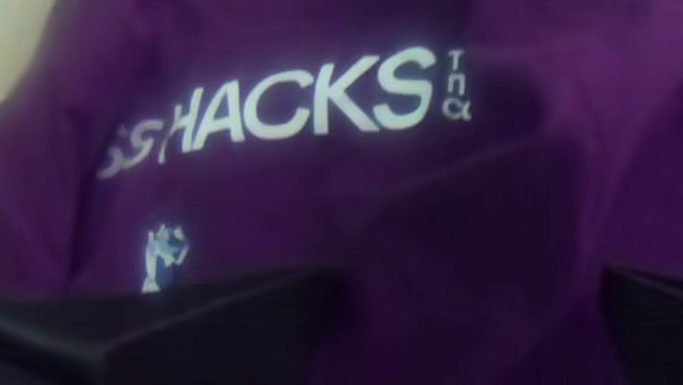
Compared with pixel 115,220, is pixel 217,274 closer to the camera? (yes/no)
Yes.
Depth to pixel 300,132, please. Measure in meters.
0.163 m or so.
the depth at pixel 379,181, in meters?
Close to 0.145 m.
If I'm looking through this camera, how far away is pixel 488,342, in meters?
Roughly 0.092 m.
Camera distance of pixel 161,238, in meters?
It's 0.176 m away.
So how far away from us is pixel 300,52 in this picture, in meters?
Pixel 300,52 sits about 0.176 m away.
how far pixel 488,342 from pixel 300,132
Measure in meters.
Around 0.096 m, point to point.
